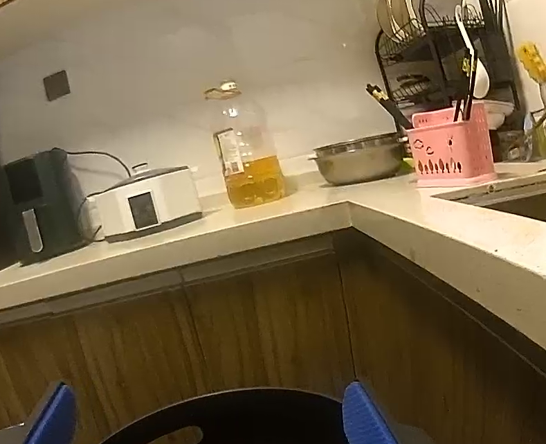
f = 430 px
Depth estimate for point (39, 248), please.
103.3 centimeters
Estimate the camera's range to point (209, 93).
111.1 centimeters
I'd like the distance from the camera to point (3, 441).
7.6 centimeters
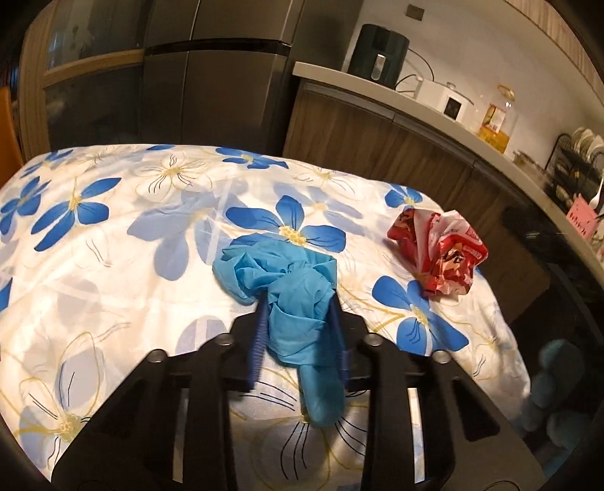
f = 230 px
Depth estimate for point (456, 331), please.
15.3 centimeters
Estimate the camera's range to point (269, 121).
64.8 centimeters
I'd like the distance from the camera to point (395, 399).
4.8 centimeters
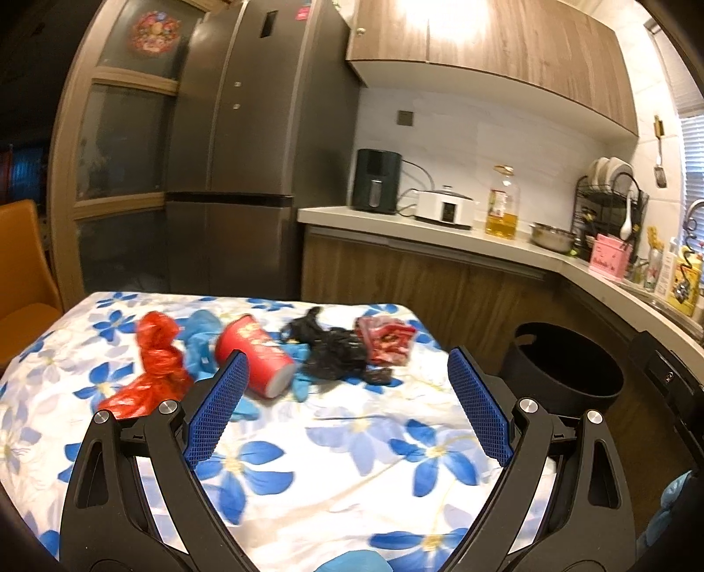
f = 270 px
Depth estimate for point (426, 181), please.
131.4 centimeters
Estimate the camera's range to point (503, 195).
103.1 centimeters
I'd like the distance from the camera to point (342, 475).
19.7 centimeters
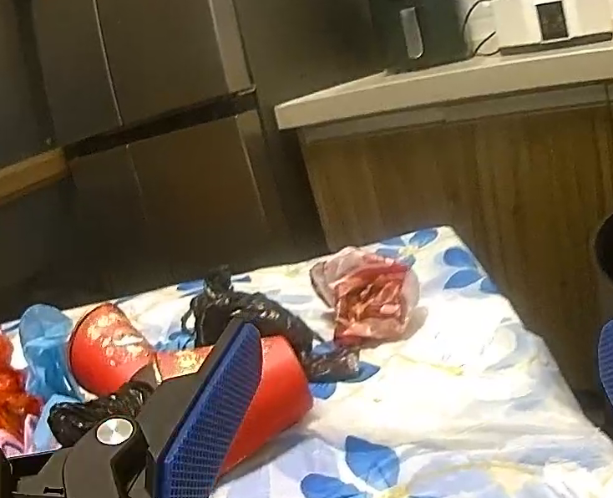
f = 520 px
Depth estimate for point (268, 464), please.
29.7 centimeters
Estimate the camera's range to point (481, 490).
23.7 centimeters
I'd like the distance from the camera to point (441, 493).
24.4 centimeters
